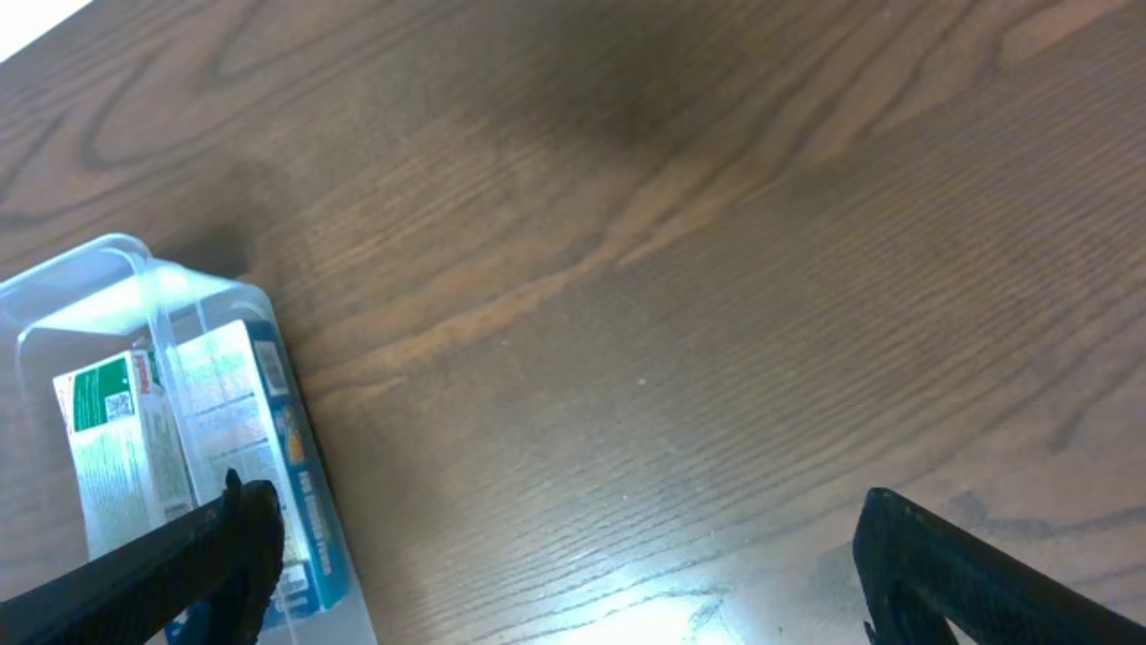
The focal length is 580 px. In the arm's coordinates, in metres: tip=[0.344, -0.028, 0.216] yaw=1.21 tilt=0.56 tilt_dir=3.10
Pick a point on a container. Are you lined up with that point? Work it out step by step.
Container: pixel (104, 301)
Going straight down, the gripper lands at: (651, 426)
Error right in the picture: about -0.300 m
Error up in the picture: about 0.067 m
Picture right, in the arm's axes = (cos(yaw), sin(yaw)) = (cos(1.21), sin(1.21)) = (0.353, 0.936)
Picture up, in the arm's axes = (-sin(yaw), cos(yaw)) = (-0.936, 0.353)
Move = error right * picture right + error up * picture up = -0.300 * (0.353, 0.936) + 0.067 * (-0.936, 0.353) = (-0.169, -0.257) m
Target = tip + move = (0.344, -0.028) + (-0.169, -0.257) = (0.175, -0.285) m
Distance to move = sqrt((-0.169)^2 + (-0.257)^2) = 0.308 m
Lined up (within 0.02 m)? 0.308 >= 0.02, so no
